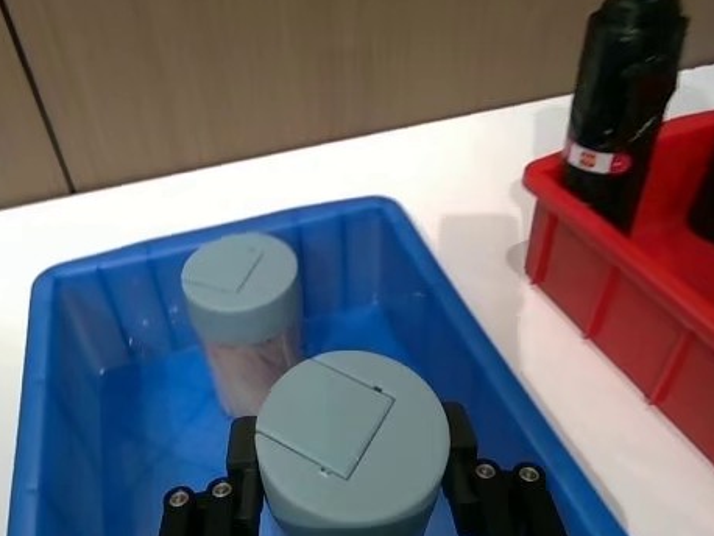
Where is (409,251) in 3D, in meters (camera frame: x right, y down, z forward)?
(0.024, -0.008, 0.283)

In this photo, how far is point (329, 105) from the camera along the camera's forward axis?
0.478 metres

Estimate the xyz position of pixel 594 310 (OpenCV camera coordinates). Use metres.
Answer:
(0.119, 0.021, 0.317)

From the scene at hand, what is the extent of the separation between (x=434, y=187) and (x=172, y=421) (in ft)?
0.824

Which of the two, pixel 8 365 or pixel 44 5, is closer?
pixel 8 365

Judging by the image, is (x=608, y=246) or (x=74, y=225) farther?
(x=74, y=225)

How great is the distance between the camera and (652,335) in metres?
0.288

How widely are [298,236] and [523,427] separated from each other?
0.142 metres

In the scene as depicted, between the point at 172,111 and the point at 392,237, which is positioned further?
the point at 172,111

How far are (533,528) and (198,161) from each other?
38.6 cm

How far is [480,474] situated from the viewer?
6.44 inches

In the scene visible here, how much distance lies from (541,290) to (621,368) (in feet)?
0.211

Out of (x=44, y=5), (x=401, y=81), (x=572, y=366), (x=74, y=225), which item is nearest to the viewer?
(x=572, y=366)

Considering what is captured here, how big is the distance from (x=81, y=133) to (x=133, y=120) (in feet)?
0.121

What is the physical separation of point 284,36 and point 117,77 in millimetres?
120

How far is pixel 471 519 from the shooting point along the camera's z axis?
0.160m

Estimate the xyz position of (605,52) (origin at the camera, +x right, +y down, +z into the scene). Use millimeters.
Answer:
(106, -92, 263)

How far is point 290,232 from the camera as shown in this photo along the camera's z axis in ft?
0.983

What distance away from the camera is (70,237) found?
1.341 ft

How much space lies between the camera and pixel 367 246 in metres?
0.321

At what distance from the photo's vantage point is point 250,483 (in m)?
0.162

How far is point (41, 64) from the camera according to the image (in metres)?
0.383

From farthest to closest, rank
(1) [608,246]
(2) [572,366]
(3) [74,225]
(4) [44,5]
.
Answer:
(3) [74,225]
(4) [44,5]
(2) [572,366]
(1) [608,246]
